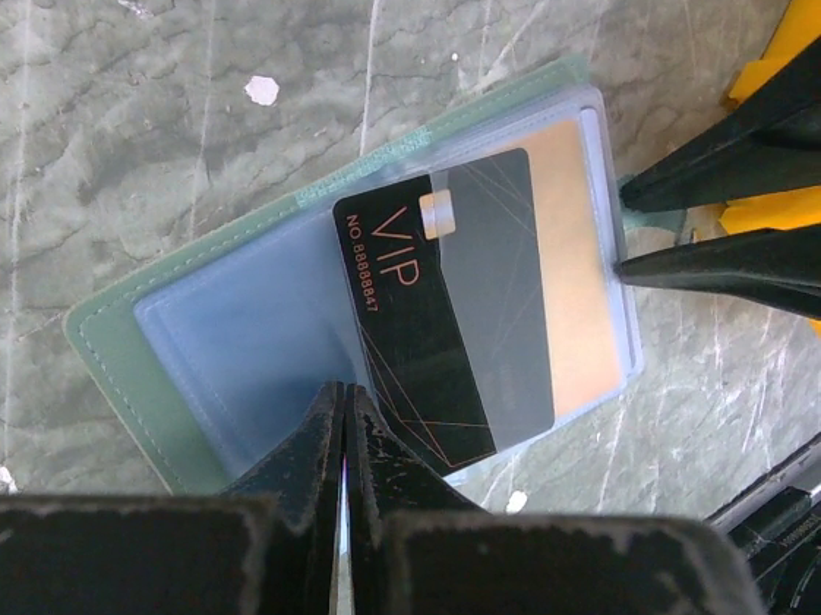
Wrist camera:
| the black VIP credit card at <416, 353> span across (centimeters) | 2.5 |
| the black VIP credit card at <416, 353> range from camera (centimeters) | 15.1 |
